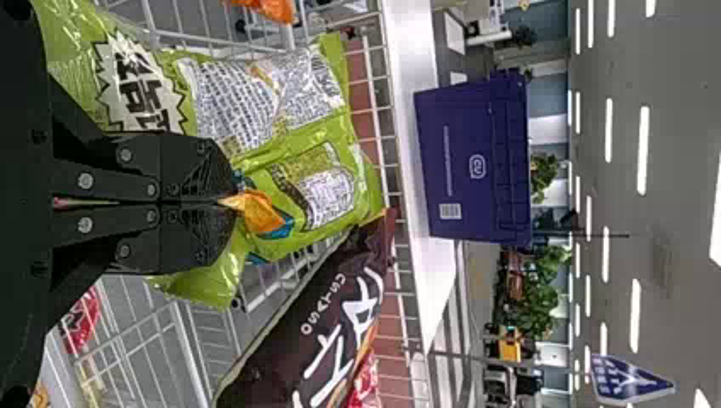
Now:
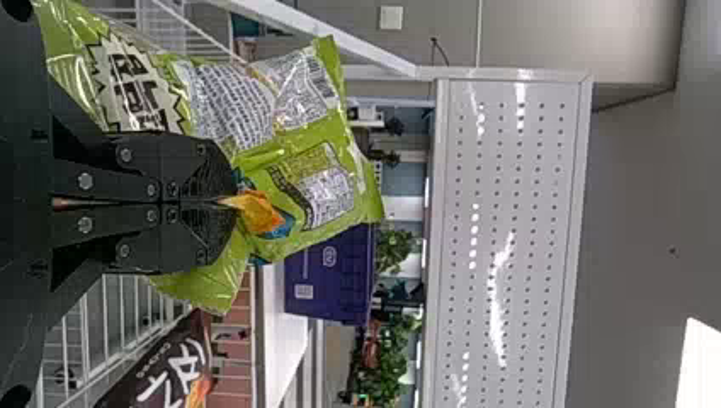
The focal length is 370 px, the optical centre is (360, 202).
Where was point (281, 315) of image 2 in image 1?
[427, 240]
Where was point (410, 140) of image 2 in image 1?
[544, 49]
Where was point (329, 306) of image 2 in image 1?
[481, 226]
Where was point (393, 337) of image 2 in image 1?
[540, 270]
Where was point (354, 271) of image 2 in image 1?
[511, 181]
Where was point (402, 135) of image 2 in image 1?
[533, 45]
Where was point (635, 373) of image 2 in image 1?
out of view
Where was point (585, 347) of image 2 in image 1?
out of view
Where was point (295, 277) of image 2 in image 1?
[438, 196]
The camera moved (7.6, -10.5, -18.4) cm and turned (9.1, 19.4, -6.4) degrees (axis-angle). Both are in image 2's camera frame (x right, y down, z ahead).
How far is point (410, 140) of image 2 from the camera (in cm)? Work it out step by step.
In image 1: (544, 49)
Lens distortion: small
Corrected for the turn = (544, 49) rotated by (-9.1, -19.4, 6.4) degrees = (411, 138)
Disparity in y = 138 - 140 = -2 px, too small to triangulate
Depth ≈ 1243.4 cm
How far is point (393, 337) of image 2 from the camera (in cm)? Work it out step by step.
In image 1: (540, 270)
Lens distortion: small
Corrected for the turn = (540, 270) rotated by (-9.1, -19.4, 6.4) degrees = (396, 336)
Disparity in x = 396 - 393 = 3 px, too small to triangulate
Depth ≈ 963.4 cm
